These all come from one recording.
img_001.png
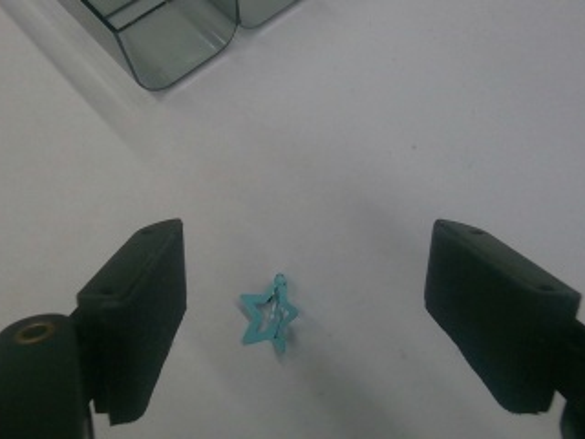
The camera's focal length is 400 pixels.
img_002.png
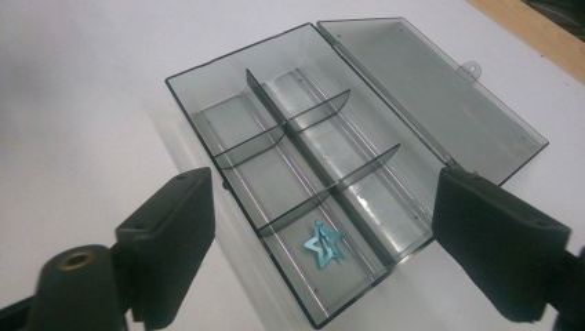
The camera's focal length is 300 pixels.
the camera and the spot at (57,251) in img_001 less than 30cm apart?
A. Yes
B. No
A.
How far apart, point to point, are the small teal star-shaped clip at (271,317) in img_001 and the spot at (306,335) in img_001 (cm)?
1.6cm
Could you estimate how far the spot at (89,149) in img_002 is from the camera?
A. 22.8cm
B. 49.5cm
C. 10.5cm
A.
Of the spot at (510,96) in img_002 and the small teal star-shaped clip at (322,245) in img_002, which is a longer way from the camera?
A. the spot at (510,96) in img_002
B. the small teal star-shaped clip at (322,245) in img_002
A.
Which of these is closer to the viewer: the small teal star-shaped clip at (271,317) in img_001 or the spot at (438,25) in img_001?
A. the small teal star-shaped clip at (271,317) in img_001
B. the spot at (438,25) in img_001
A.
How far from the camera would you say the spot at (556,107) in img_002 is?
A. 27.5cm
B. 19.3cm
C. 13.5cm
A.
